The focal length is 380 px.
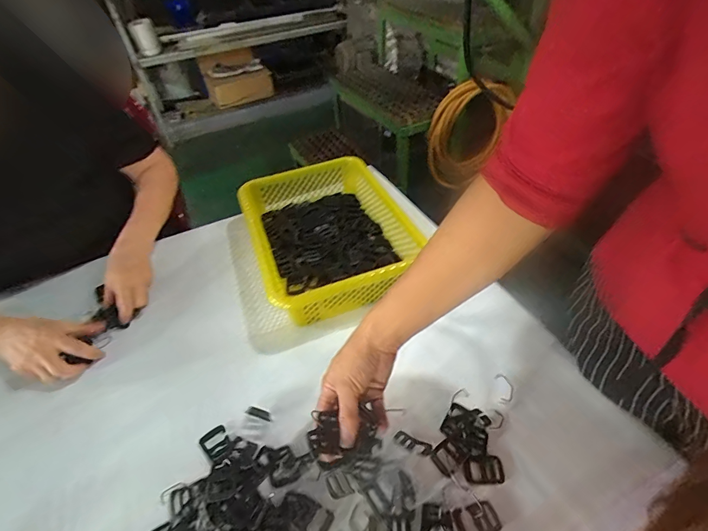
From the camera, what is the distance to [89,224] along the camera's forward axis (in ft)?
2.53

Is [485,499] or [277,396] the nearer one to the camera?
[485,499]

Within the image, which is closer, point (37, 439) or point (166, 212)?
point (37, 439)

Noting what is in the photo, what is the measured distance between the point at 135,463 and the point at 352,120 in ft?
6.12

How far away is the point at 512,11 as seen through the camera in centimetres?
124.8

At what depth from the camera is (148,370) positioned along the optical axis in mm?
555

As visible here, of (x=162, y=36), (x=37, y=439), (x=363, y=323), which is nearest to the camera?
(x=363, y=323)

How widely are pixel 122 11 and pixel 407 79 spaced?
152.5 centimetres

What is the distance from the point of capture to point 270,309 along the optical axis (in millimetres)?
623

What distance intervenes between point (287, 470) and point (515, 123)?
0.43 m

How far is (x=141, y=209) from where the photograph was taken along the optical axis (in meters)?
0.71

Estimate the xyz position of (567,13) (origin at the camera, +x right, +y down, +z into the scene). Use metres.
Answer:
(0.127, -0.149, 0.226)

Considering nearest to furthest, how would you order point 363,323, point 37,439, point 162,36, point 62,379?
point 363,323 → point 37,439 → point 62,379 → point 162,36

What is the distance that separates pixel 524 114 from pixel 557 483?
1.254 ft

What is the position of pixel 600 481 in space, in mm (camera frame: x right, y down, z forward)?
(264, 231, 408)

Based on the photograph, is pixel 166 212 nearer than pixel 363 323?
No

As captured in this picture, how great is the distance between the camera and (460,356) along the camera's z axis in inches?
21.25

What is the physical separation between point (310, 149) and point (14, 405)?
1.66 metres

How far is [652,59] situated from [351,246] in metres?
0.54

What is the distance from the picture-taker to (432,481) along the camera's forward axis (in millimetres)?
423

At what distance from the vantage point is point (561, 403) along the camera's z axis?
481mm

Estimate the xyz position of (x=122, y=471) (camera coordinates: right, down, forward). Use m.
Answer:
(-0.273, 0.242, 0.449)

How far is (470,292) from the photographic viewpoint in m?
0.37
